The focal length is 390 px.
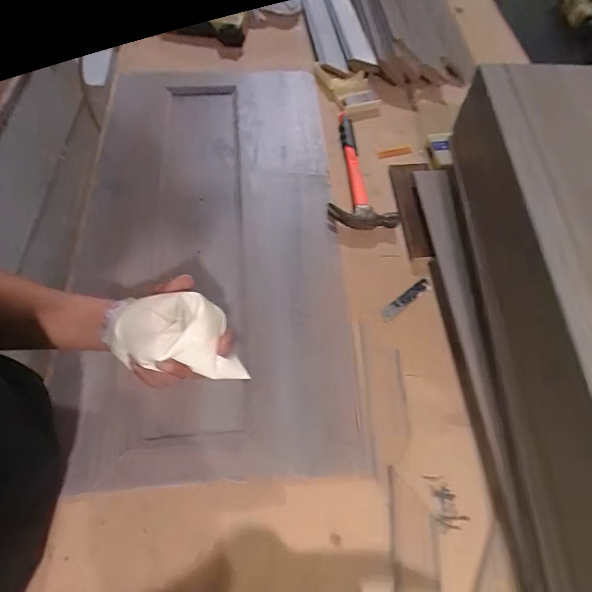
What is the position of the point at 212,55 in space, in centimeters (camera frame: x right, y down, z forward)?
(-15.7, -45.1, 72.9)

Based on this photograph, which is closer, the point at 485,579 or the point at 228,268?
the point at 485,579

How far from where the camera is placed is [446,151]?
2.159 ft

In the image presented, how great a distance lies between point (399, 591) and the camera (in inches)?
14.75

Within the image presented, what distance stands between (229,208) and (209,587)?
47.0cm

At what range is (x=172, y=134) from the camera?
2.157ft

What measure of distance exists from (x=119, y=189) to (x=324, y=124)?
0.360 metres

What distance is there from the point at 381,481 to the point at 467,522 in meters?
0.097

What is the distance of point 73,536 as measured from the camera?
1.294 feet

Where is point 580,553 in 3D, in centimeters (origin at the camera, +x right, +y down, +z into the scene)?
(32.1, 29.1, 44.0)

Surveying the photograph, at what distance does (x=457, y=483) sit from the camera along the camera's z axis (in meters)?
0.434

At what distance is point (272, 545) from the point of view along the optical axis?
39.6 cm

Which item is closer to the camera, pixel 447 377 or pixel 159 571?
pixel 159 571

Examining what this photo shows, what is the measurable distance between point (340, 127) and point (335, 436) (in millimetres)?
508

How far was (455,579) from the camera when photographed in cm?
38.8

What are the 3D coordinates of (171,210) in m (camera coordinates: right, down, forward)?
(-0.187, -0.128, 0.584)

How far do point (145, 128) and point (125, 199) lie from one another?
15.6 centimetres

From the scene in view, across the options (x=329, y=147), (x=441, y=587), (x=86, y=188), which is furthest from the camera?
(x=329, y=147)

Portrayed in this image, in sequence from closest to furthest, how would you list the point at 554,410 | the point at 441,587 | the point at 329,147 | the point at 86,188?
the point at 441,587 → the point at 554,410 → the point at 86,188 → the point at 329,147

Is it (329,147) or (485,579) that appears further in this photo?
(329,147)

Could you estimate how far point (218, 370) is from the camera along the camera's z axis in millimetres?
346

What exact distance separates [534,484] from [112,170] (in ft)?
2.469

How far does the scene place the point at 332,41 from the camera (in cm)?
68.8
